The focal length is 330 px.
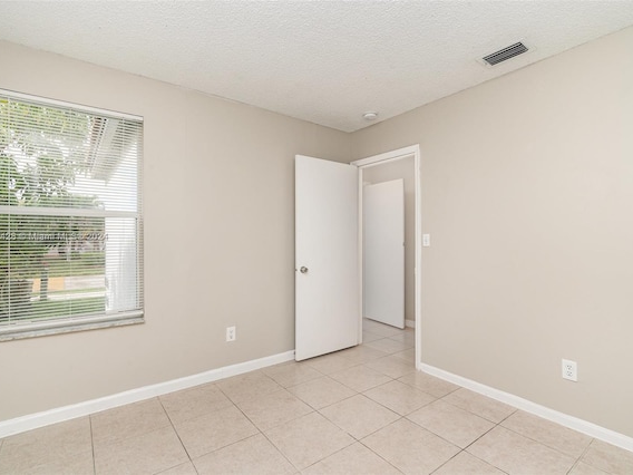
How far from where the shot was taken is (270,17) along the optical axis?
1.87 m

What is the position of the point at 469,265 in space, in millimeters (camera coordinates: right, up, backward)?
(1293, -239, -2719)

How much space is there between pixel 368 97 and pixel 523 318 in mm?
2202

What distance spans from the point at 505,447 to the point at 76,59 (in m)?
3.80

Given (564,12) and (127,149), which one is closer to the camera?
(564,12)

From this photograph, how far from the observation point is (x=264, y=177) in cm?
320

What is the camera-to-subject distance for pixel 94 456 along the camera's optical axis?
1889mm

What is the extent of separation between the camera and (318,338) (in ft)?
11.2

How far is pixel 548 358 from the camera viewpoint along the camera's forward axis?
2235 mm

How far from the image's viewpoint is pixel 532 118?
91.9 inches

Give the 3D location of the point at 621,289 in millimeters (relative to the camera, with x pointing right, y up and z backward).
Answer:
(1847, -313, -1938)

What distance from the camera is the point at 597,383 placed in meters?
2.02

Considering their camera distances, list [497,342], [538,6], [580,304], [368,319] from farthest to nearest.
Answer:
[368,319]
[497,342]
[580,304]
[538,6]

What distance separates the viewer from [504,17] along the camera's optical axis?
72.3 inches

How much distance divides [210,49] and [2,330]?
89.0 inches

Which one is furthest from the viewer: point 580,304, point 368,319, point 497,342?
point 368,319

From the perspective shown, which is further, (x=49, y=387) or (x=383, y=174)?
(x=383, y=174)

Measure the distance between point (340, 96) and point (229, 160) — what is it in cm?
115

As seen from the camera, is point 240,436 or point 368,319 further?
point 368,319

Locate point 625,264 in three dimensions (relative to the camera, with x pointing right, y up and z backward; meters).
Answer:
(1.86, -0.16, -1.92)

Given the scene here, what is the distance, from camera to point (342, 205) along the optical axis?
3.64 meters

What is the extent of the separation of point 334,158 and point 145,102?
1974 millimetres

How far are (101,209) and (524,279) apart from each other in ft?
10.4
